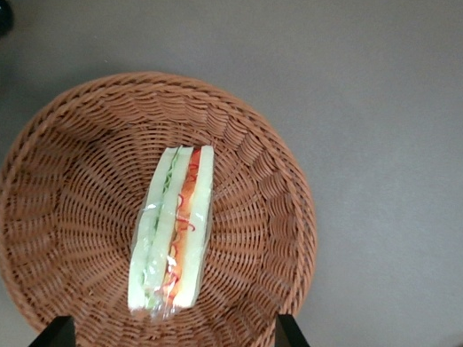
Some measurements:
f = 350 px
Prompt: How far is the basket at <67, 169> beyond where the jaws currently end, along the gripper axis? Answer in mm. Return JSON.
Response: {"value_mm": 189}

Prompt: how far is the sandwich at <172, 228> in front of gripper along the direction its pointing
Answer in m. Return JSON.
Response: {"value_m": 0.100}

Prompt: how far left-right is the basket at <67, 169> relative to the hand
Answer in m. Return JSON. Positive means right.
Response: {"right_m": -0.137}

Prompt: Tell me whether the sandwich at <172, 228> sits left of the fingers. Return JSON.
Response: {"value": true}

